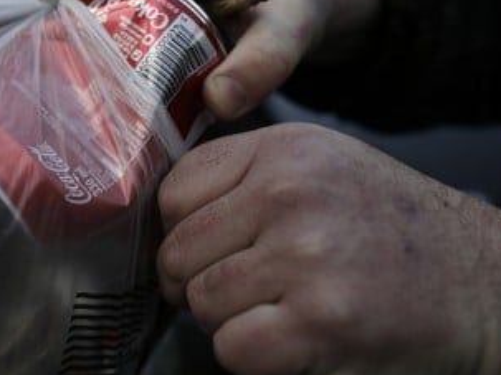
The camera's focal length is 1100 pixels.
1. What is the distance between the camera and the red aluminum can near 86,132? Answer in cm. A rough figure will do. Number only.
43
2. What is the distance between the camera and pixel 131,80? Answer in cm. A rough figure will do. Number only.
45
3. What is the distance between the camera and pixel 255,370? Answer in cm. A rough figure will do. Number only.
40
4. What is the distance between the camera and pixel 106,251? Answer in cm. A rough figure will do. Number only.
43
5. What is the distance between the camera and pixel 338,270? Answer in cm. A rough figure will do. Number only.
39
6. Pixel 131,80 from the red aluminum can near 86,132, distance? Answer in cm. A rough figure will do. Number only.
3
